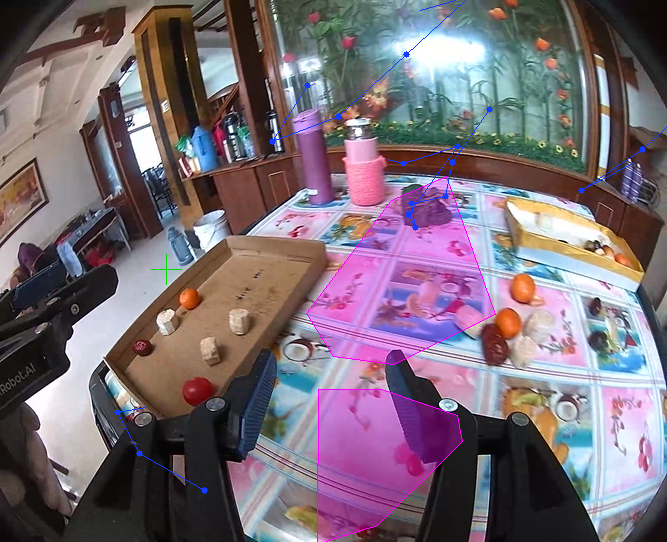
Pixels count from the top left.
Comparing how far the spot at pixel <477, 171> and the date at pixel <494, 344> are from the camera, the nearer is the date at pixel <494, 344>.
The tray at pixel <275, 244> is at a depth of 0.393 m.
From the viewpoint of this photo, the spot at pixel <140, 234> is 3.077 m away.
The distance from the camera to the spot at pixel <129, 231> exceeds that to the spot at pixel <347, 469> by 2.921 m.
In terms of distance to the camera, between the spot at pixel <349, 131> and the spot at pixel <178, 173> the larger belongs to the spot at pixel <178, 173>.
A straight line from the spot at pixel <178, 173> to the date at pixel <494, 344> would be 2.438 m long.
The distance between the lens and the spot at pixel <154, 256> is 2.453 m.
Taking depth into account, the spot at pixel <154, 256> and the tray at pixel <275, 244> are 2.843 m apart.
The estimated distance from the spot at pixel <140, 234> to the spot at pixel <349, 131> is 3.968 m.
